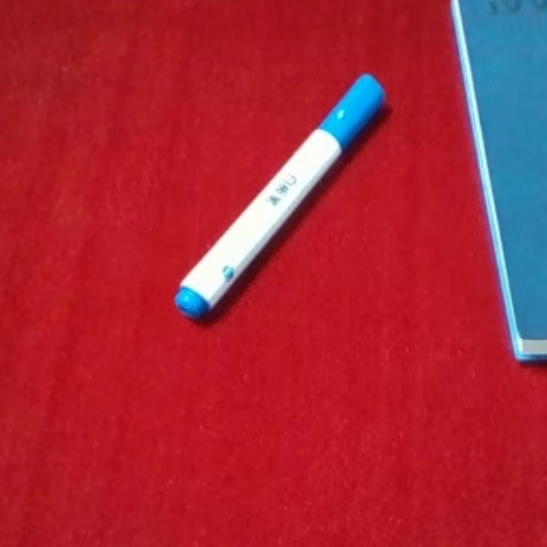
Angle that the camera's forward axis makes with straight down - 31°
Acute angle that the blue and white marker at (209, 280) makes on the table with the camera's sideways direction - 54°
